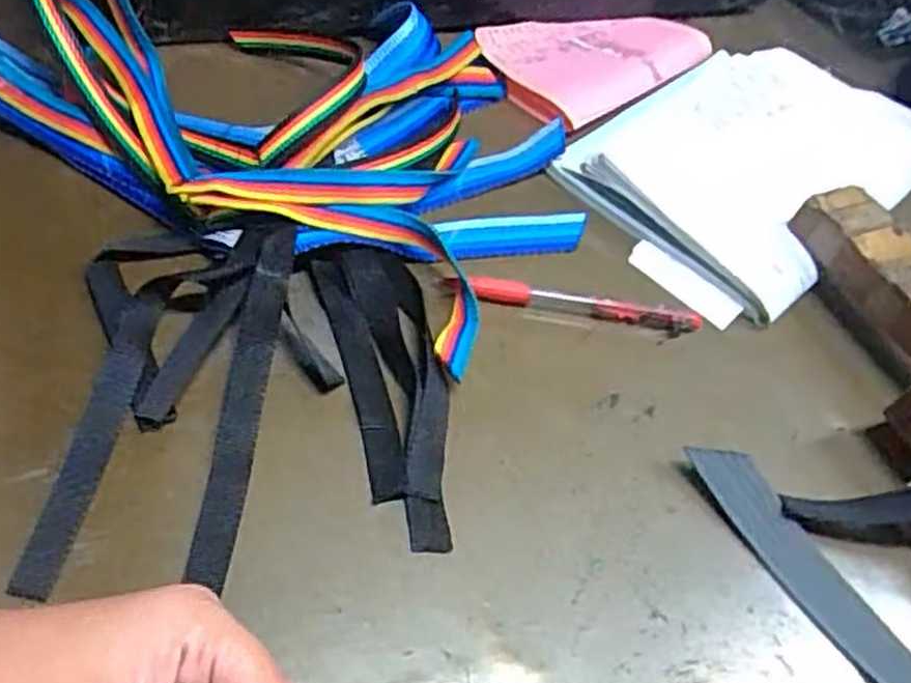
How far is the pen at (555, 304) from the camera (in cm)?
41.6
